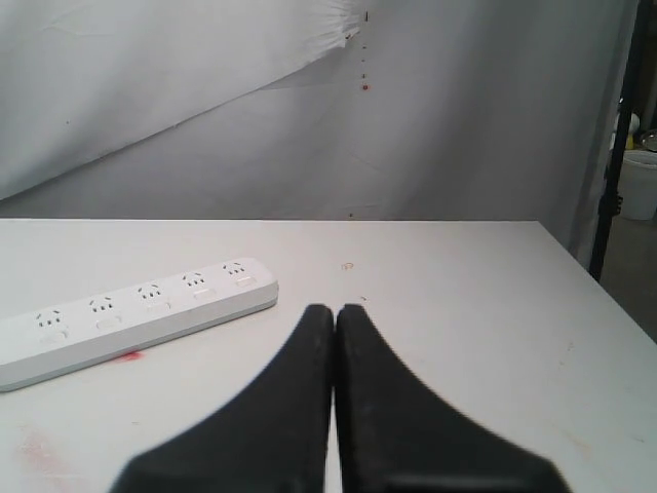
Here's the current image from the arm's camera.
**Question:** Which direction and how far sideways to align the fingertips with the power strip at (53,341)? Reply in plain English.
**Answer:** To be in line with the power strip at (53,341), the fingertips should slide 8.5 inches left.

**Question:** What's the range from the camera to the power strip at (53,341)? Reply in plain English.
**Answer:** Relative to the camera, the power strip at (53,341) sits at a depth of 15.9 inches.

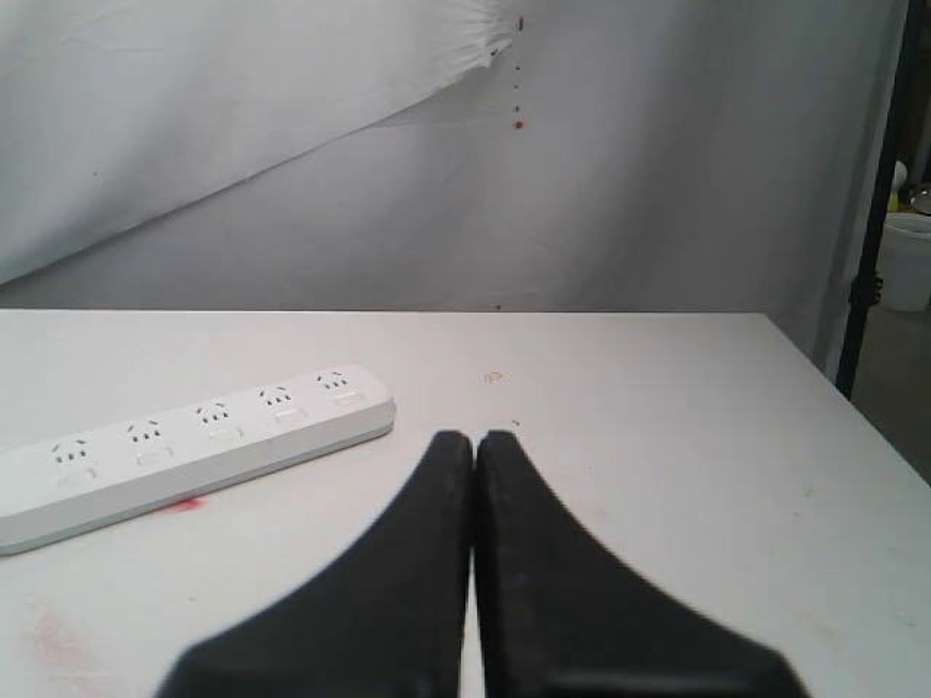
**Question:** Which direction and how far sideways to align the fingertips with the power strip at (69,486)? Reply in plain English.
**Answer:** To be in line with the power strip at (69,486), the fingertips should slide 8.5 inches left.

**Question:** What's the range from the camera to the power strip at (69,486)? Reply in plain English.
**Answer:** Relative to the camera, the power strip at (69,486) sits at a depth of 15.7 inches.

